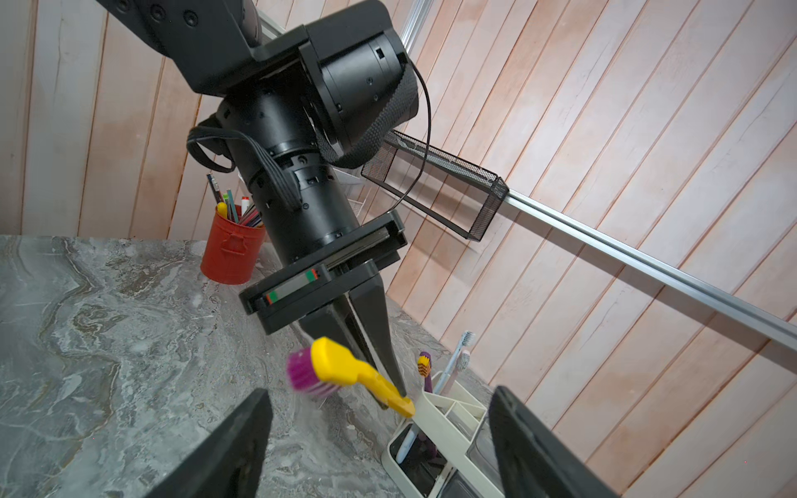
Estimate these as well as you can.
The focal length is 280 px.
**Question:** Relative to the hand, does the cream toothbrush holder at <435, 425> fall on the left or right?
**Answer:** right

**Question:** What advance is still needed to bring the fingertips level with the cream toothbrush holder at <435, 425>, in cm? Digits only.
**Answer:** 14.5

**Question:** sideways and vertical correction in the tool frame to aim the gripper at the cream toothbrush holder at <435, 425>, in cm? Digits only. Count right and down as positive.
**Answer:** [6.1, 23.9]

